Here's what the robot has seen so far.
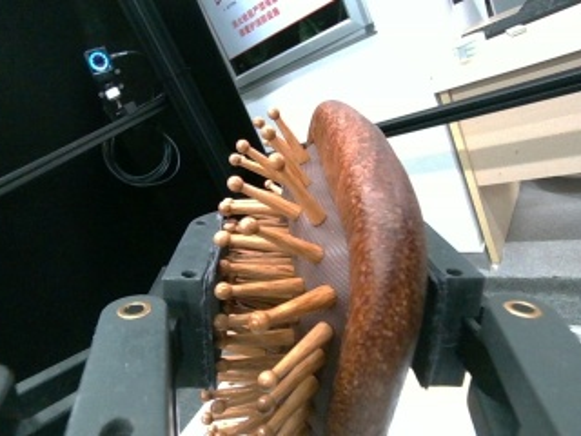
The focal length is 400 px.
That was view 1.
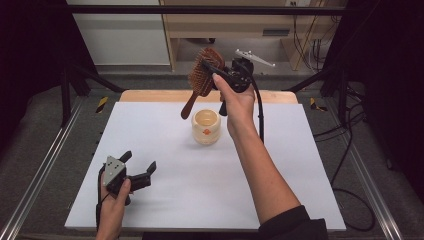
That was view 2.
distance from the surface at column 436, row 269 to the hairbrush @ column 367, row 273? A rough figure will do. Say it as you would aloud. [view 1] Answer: Twenty-two millimetres.
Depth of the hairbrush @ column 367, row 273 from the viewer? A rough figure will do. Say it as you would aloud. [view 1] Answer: Sixty-eight millimetres.
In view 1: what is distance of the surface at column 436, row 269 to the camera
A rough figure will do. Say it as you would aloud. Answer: Eighty-three millimetres.
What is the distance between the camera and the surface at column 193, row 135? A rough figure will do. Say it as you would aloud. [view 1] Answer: One thousand four hundred five millimetres.
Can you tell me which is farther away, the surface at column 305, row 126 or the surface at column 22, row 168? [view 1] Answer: The surface at column 305, row 126.
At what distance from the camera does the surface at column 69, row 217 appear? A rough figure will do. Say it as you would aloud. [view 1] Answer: One thousand one hundred eighty-eight millimetres.
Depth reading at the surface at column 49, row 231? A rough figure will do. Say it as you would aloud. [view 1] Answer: One thousand one hundred forty-three millimetres.
